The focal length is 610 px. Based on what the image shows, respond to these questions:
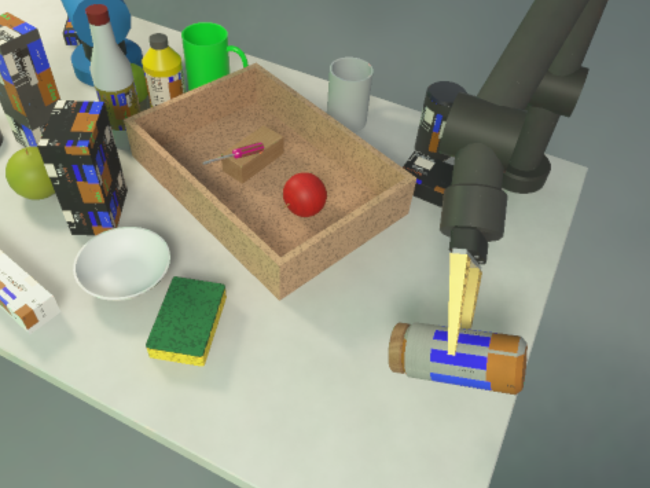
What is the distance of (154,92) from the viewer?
1.037 meters

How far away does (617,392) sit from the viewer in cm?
150.0

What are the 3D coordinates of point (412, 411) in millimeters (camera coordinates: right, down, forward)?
(105, 201, 730)

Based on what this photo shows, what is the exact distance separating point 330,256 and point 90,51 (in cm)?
61.2

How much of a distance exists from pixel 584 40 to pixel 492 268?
33.4 centimetres

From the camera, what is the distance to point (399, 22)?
2614 mm

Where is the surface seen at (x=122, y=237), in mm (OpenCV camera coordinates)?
(-286, -10, 856)

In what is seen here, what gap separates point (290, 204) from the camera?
0.891 m

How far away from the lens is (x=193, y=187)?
0.861 meters

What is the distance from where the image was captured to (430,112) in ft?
3.151

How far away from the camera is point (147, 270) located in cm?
84.2

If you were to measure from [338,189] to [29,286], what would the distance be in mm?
468

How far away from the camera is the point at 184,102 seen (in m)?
0.993

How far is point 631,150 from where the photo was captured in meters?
2.127

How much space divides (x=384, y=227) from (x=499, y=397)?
0.300 m

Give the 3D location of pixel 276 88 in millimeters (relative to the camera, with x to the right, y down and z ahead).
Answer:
(-82, -265, 1036)
